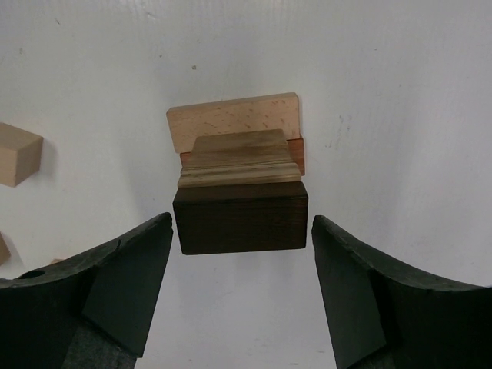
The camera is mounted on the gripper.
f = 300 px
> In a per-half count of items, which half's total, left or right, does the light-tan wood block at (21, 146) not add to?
right
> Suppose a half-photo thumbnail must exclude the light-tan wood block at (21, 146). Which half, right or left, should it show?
right
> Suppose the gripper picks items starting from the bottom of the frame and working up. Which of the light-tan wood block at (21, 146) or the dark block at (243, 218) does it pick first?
the dark block
